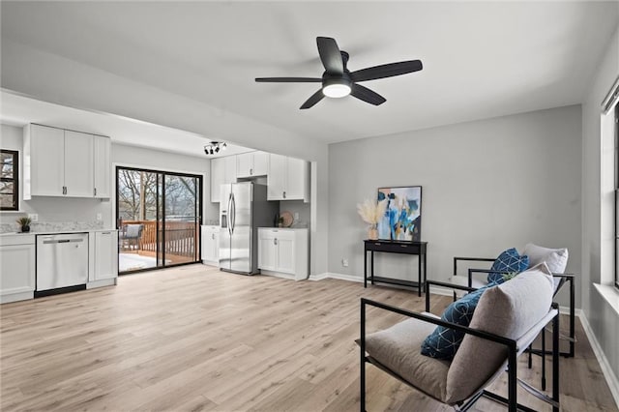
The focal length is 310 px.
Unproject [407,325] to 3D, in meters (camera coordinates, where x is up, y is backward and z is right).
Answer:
(-0.76, -1.99, 0.62)

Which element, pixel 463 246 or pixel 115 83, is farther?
pixel 463 246

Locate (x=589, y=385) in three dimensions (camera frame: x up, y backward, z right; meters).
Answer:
(-1.27, -2.21, 1.97)

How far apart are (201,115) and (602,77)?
3.84 meters

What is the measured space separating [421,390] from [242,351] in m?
1.69

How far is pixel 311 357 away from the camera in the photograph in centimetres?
262

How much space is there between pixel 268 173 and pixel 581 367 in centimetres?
524

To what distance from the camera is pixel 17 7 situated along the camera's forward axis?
6.52ft

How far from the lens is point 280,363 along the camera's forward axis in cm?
252

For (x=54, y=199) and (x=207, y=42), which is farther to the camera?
(x=54, y=199)

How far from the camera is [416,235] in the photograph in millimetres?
4805

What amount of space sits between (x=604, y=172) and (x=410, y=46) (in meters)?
1.95

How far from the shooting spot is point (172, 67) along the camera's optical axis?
2787 mm

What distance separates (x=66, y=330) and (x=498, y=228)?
522 centimetres

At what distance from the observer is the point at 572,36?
7.57 feet

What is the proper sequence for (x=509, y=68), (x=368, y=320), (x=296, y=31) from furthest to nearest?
(x=368, y=320)
(x=509, y=68)
(x=296, y=31)

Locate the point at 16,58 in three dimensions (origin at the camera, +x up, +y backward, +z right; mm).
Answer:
(1100, -2336, -2182)

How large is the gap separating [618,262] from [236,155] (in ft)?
20.7

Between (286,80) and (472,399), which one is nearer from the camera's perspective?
(472,399)

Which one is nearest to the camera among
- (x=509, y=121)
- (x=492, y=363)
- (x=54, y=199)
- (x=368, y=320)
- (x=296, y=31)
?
(x=492, y=363)

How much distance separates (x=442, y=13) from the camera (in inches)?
80.7

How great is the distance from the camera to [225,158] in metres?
7.25

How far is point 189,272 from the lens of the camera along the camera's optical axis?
20.9ft
